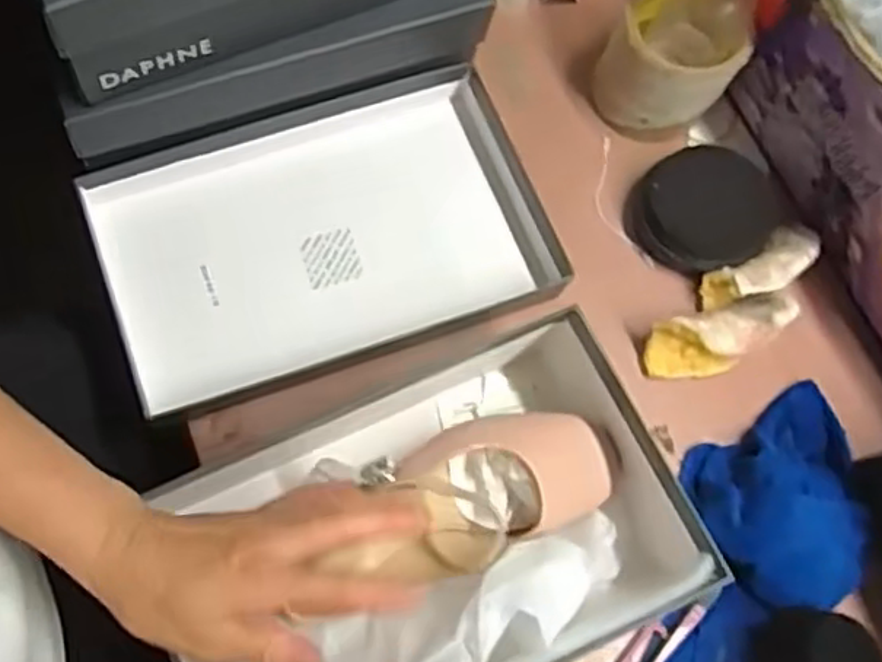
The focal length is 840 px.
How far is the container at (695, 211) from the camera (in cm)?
61.3
